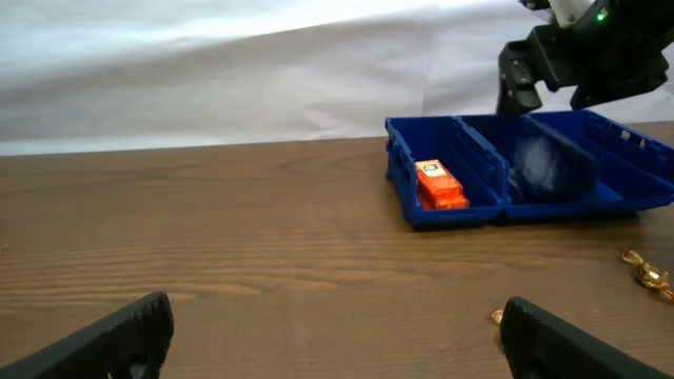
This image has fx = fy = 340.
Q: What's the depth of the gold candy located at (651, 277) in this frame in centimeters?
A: 30.8 centimetres
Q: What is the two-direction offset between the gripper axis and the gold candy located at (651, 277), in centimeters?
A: Right 28.1 centimetres, then down 13.4 centimetres
